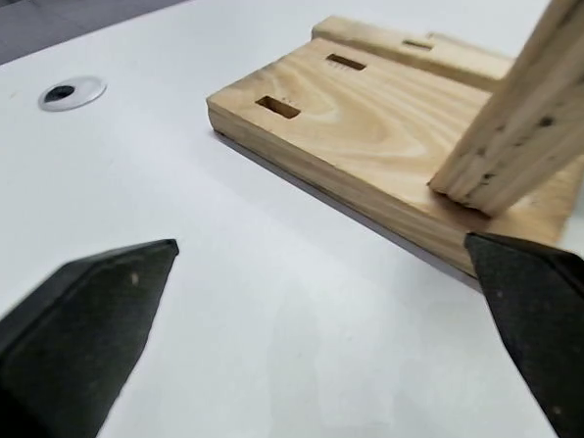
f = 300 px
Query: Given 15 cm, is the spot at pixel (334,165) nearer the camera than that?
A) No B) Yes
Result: A) No
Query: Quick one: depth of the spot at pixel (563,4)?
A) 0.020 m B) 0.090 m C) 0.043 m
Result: B) 0.090 m
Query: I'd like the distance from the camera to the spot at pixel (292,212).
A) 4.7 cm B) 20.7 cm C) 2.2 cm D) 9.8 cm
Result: B) 20.7 cm
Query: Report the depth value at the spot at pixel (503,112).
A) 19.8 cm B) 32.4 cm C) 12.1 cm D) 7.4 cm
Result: C) 12.1 cm
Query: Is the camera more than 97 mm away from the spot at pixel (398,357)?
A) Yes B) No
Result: A) Yes
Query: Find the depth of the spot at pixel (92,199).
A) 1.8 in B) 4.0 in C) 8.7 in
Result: C) 8.7 in
